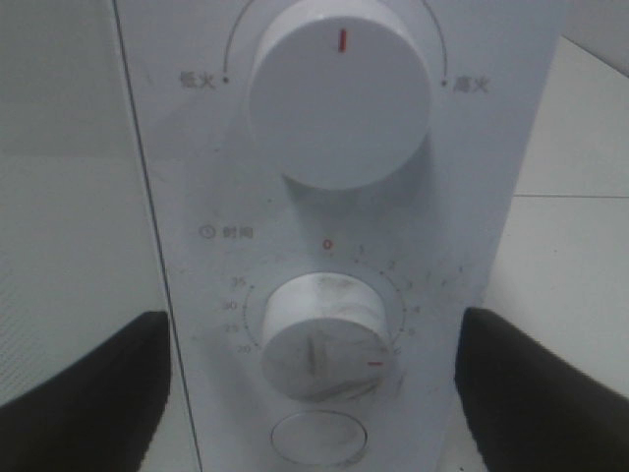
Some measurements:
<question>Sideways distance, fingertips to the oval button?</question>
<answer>0.002 m right</answer>
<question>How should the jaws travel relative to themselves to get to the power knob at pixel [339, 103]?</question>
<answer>0.005 m right, 0.058 m up and 0.002 m forward</answer>
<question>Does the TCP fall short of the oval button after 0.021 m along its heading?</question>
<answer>Yes</answer>
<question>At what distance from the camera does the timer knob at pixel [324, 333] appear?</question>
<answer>0.136 m</answer>
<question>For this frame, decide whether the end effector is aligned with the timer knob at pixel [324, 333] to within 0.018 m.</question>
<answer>Yes</answer>
